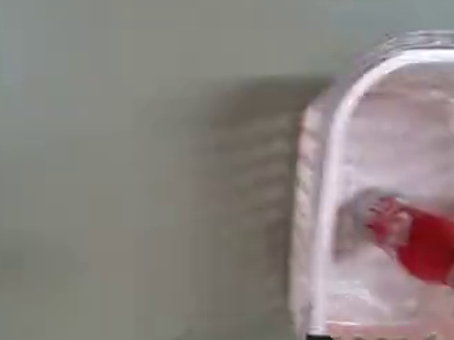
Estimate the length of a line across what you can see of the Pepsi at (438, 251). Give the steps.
Physical size ~ 4.8 cm
Edges: (426, 281), (452, 222)
Size in the image = sqrt((452 - 426)**2 + (281 - 222)**2) = 64 px
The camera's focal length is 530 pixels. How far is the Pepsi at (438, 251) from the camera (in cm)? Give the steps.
Distance from the camera = focal length * physical size / size in the image = 530 * 4.8 / 64 = 39.8 cm
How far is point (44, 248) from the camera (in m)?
0.512
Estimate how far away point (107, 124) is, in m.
0.491
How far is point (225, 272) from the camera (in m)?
0.515
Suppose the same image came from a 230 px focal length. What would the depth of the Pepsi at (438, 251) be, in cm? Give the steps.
Distance from the camera = focal length * physical size / size in the image = 230 * 4.8 / 64 = 17.2 cm
